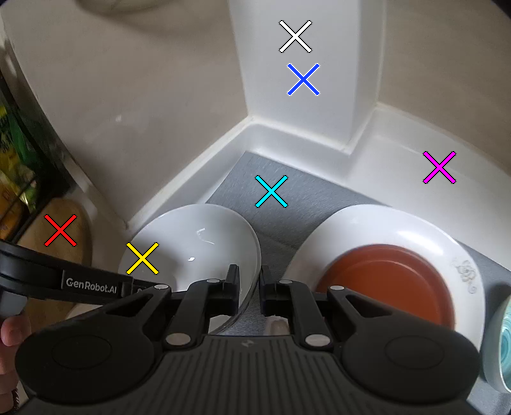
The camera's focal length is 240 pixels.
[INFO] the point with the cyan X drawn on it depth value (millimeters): 285
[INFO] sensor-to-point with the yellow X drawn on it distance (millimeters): 173
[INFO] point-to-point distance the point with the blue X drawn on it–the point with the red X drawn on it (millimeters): 417
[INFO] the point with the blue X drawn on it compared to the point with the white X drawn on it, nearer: point with the white X drawn on it
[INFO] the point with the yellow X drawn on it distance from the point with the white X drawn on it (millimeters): 254
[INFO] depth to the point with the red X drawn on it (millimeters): 298
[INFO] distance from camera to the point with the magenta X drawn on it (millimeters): 291
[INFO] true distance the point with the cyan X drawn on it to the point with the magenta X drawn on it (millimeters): 284
